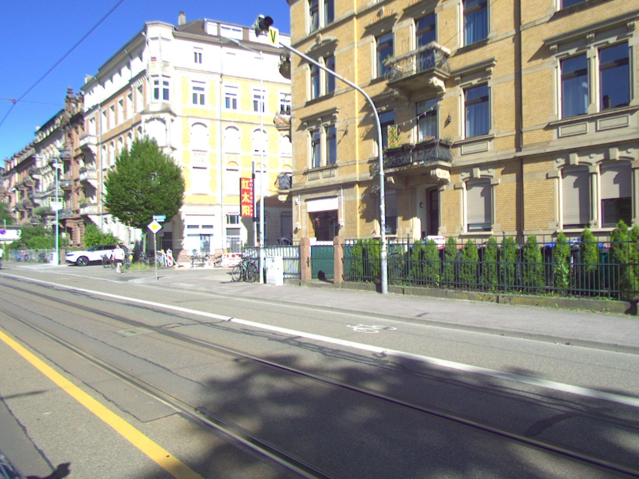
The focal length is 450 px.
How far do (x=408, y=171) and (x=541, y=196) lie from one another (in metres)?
5.21

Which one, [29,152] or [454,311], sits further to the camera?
[29,152]

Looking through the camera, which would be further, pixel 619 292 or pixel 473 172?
pixel 473 172

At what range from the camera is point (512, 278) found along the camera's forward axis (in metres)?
10.3

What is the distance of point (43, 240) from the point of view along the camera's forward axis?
50081 mm

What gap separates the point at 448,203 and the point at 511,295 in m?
8.39

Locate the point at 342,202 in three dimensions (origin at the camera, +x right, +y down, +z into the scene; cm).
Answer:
(120, -180, 2225)

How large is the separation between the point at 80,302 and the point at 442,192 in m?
13.4

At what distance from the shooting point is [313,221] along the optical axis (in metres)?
24.6

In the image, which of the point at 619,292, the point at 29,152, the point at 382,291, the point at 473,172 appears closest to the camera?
the point at 619,292

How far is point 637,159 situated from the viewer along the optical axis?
12.8 metres

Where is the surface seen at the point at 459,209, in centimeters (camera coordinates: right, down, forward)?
(562, -116, 1750)

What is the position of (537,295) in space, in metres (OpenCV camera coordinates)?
(4.94, 1.24, 9.78)

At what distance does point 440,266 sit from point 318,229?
16708 millimetres

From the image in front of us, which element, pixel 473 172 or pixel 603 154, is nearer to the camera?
pixel 603 154

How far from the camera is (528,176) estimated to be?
15328 mm

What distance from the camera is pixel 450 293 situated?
11.1 m

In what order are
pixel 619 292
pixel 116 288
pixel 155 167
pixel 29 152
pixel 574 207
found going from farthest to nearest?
pixel 29 152 > pixel 155 167 > pixel 116 288 > pixel 574 207 > pixel 619 292

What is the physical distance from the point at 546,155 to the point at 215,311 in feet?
38.7

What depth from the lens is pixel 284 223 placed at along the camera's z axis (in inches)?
1706

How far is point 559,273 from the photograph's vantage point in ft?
30.0

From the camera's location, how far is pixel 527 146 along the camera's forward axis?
15320 mm

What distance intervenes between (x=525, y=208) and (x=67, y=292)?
55.3 feet
